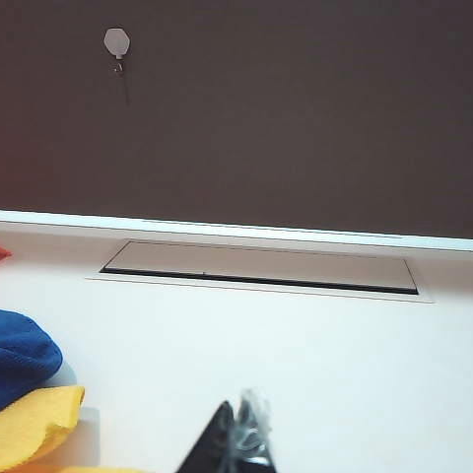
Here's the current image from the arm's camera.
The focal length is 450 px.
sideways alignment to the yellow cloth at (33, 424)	Left 14.1 cm
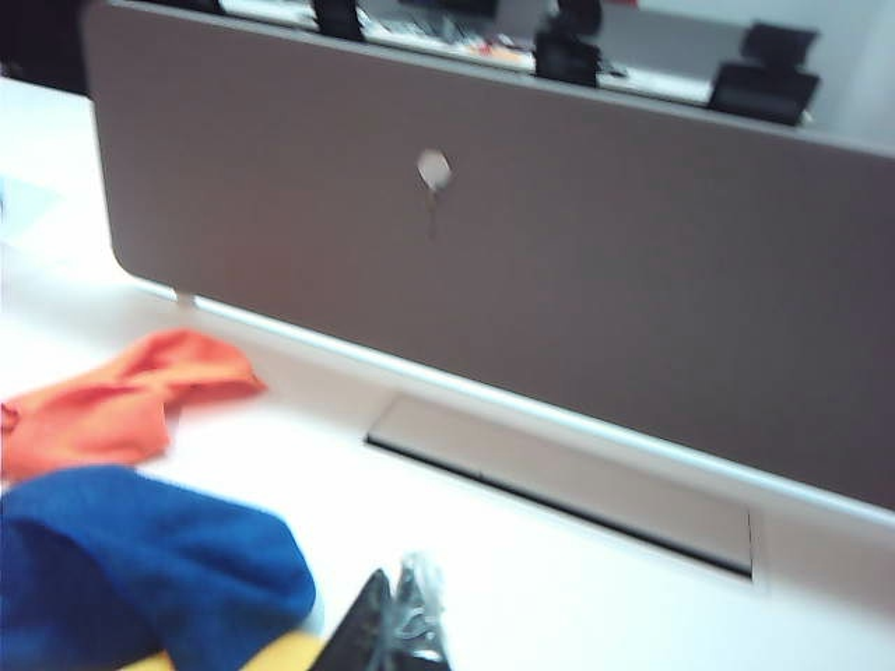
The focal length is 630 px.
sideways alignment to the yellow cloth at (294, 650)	Left 9.8 cm
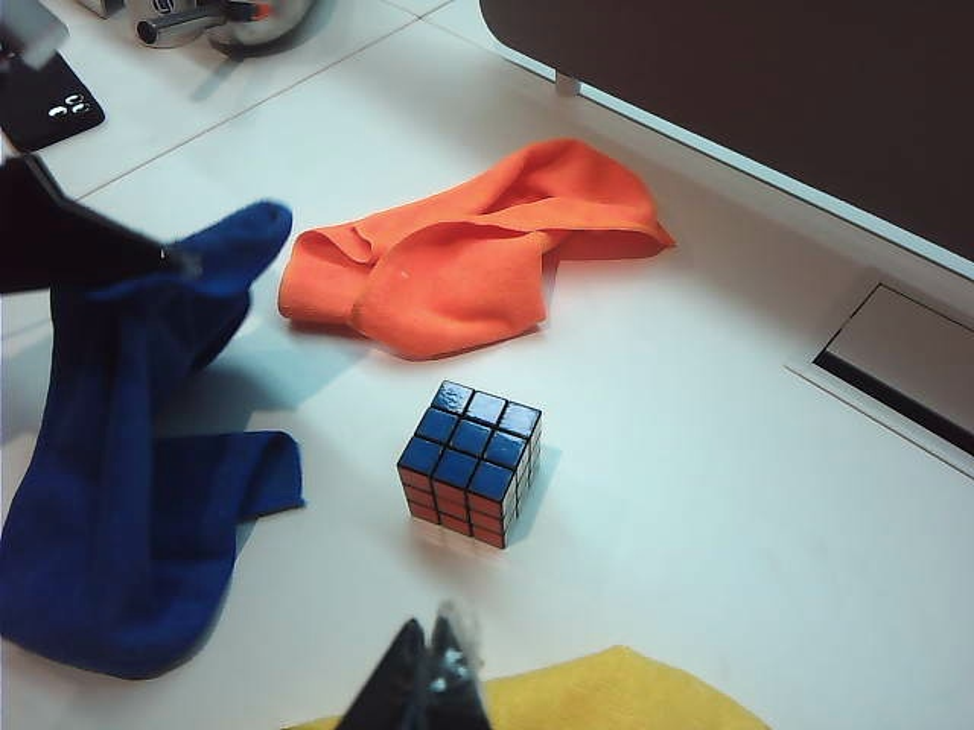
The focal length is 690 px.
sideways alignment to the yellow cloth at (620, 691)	Right 6.0 cm
